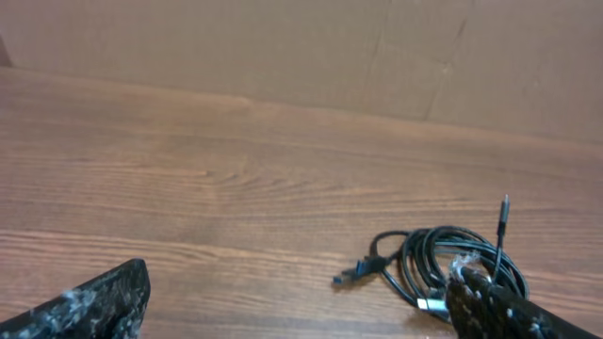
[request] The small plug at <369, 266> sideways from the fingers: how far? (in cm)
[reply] About 6.5 centimeters right.
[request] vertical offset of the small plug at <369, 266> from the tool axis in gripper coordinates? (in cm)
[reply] It's 14.0 centimeters down in the gripper's frame.
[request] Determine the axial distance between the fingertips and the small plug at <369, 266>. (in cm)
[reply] 15.2 centimeters.
